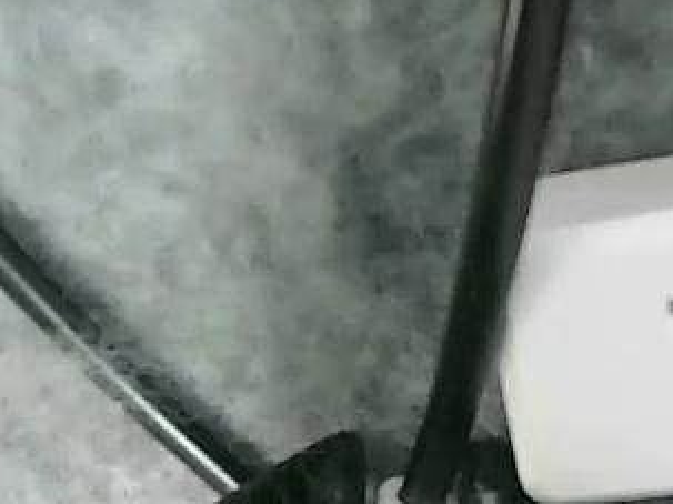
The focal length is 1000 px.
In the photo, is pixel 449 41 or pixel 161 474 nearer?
pixel 449 41

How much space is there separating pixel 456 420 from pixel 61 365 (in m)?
0.049

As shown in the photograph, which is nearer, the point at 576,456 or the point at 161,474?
the point at 576,456

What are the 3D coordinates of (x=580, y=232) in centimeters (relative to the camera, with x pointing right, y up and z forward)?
(2.2, 0.2, 8.7)

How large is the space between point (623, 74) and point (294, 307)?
0.144 feet

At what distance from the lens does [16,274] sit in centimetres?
11.4

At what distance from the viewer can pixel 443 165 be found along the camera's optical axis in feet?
0.346

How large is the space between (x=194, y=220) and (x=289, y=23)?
0.079 feet

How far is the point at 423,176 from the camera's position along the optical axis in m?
0.106

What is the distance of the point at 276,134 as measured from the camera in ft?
0.349

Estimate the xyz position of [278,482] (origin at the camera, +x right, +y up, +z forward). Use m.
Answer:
(-0.006, -0.025, 0.111)

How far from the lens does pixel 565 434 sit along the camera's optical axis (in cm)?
9.4

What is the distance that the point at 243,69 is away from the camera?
10.4cm

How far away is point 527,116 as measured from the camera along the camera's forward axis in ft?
0.274

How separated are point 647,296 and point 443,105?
30 mm

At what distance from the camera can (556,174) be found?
10.4cm

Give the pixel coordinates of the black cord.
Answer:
(520, 107)
